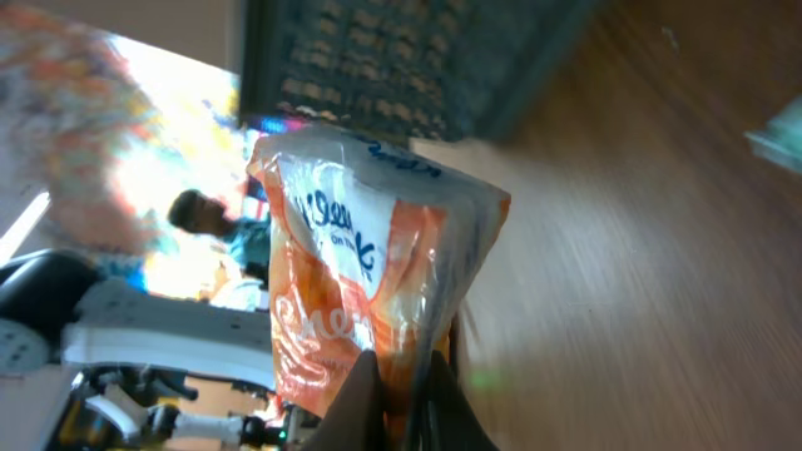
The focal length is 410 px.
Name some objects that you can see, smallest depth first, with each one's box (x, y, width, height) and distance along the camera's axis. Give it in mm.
- light green object: [746, 98, 56, 75], 188 mm
- dark green plastic basket: [239, 0, 356, 142], 381 mm

